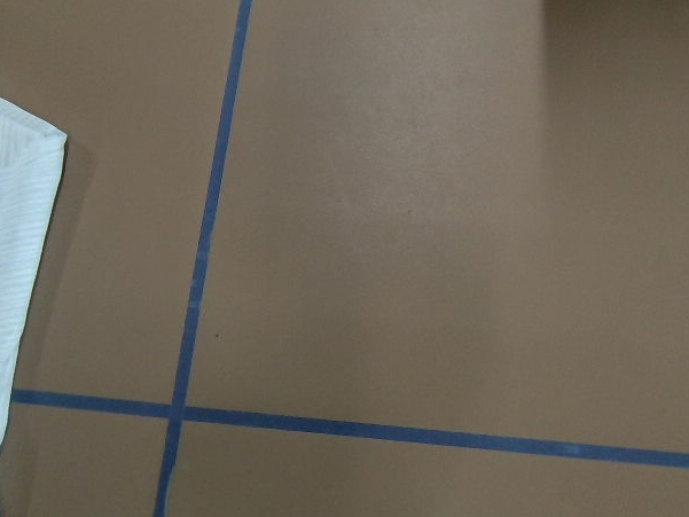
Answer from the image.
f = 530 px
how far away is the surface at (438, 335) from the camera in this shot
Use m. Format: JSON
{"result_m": 0.389}

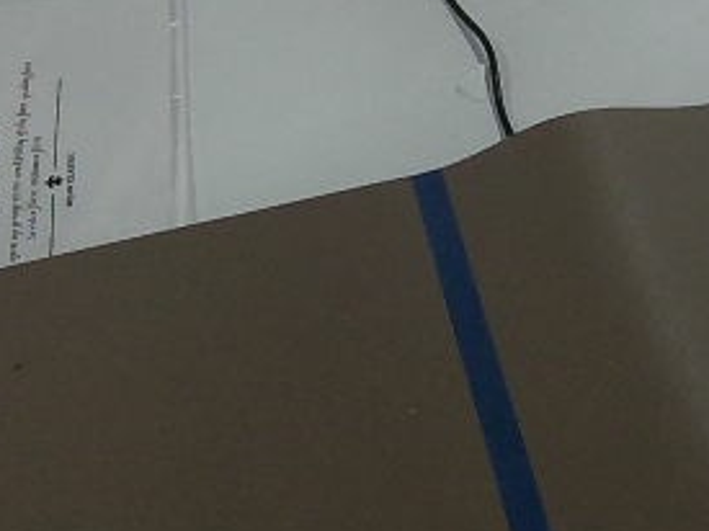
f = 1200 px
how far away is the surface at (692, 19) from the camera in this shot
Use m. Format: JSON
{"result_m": 0.556}

